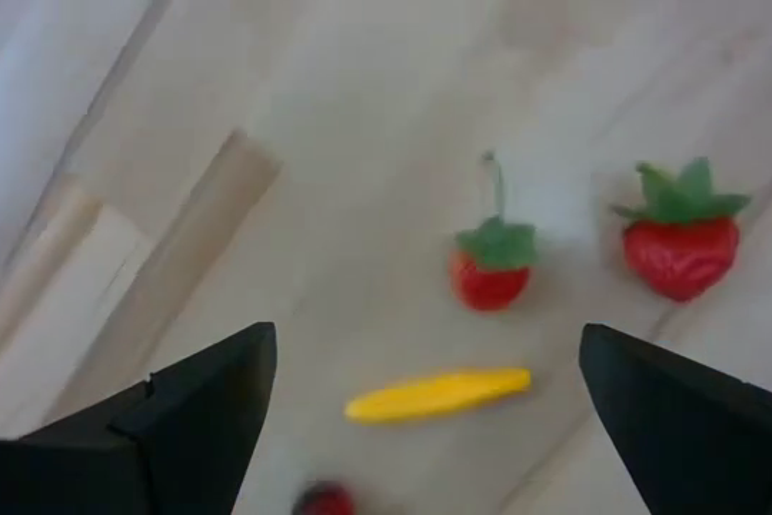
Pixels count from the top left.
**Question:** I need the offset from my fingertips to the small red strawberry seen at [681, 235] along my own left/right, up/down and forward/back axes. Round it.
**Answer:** Go 8 cm right, 2 cm up and 3 cm forward.

